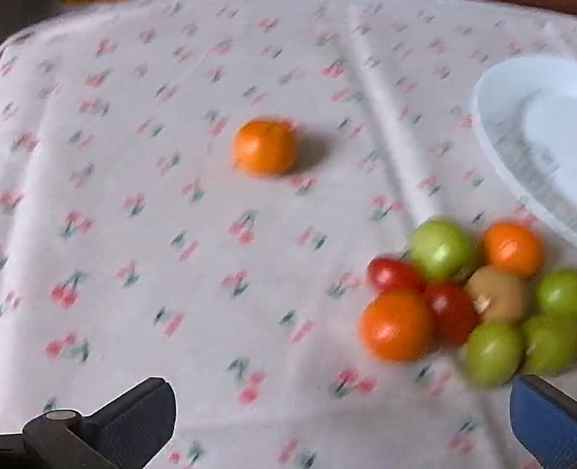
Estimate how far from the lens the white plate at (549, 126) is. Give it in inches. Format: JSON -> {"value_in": 12.9}
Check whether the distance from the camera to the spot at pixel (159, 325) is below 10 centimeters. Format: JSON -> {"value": false}
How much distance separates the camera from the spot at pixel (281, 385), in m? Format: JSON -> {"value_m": 0.213}
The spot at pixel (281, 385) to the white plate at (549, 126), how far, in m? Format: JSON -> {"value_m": 0.247}
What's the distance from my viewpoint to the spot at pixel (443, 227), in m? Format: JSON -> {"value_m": 0.237}
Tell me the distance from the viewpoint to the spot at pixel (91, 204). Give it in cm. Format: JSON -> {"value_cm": 26.3}
